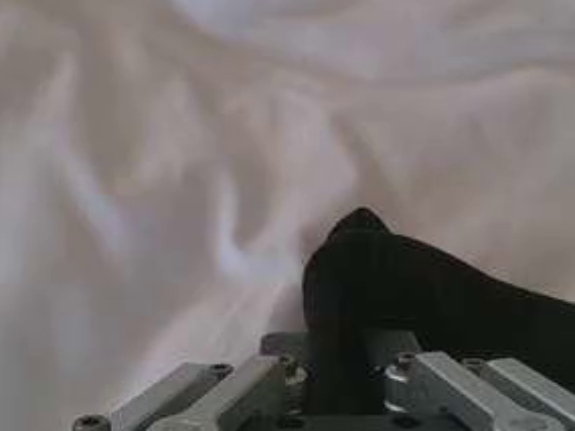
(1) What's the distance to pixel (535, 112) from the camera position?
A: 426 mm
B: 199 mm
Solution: A: 426 mm
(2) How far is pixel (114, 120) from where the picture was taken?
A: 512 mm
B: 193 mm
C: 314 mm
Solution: C: 314 mm
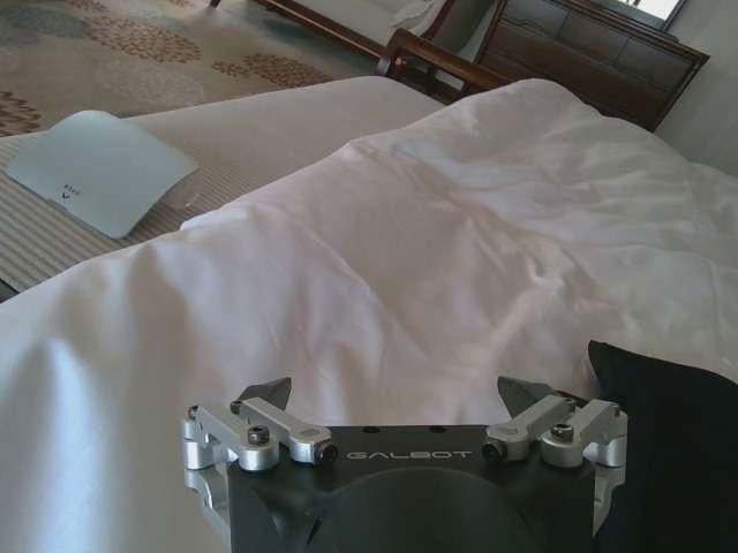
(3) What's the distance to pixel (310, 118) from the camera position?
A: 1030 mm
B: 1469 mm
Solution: A: 1030 mm
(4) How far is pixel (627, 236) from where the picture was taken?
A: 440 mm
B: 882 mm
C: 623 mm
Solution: C: 623 mm
